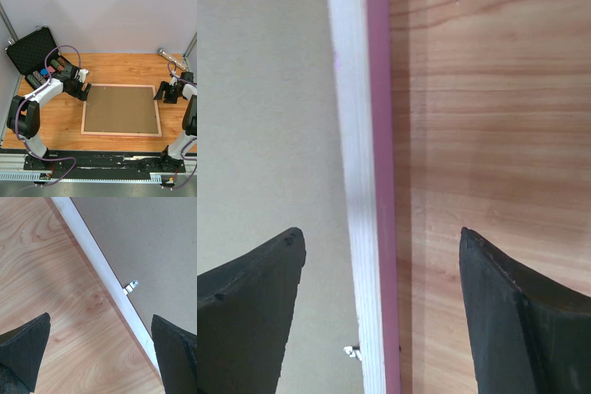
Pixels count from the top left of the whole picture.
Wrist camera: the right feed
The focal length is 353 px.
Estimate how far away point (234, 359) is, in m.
0.09
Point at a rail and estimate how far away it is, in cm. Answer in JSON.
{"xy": [354, 124], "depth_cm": 14.6}
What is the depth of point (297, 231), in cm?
14.4
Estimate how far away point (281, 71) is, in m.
0.17
